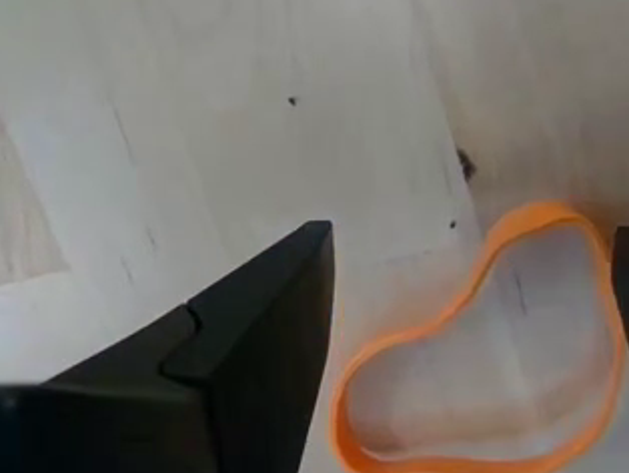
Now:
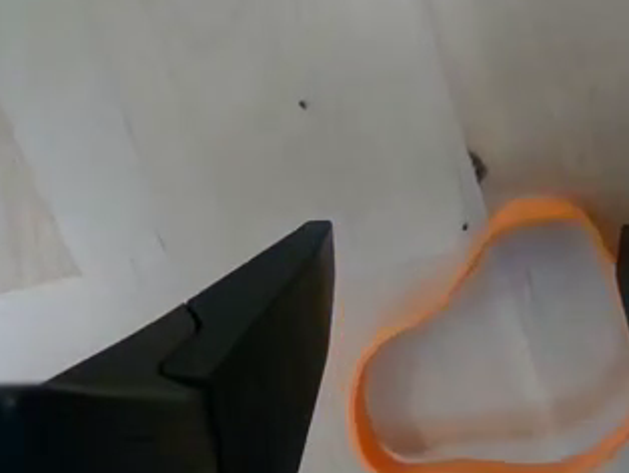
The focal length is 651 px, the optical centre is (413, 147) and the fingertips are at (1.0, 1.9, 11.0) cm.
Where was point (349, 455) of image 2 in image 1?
[328, 456]
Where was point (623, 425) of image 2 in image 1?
[595, 424]
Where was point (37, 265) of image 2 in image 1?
[26, 260]
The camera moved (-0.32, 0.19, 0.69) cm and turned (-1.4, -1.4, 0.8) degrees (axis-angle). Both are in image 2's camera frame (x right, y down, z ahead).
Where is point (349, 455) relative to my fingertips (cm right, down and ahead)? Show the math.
In image 1: (328, 456)
Lens distortion: too large to triangulate
Depth ~ 13.0 cm
Right of the camera = (x - centre x) * depth / focal length = (349 - 413) * 13.0 / 651 = -1.3 cm
Down from the camera = (y - centre y) * depth / focal length = (455 - 147) * 13.0 / 651 = 6.2 cm
From the fingertips = (right, down, depth) - fingertips = (-1.3, 6.2, 13.0) - (1.0, 1.9, 11.0) = (-2.3, 4.3, 2.0) cm
Would closing now pinch that exact spot? no
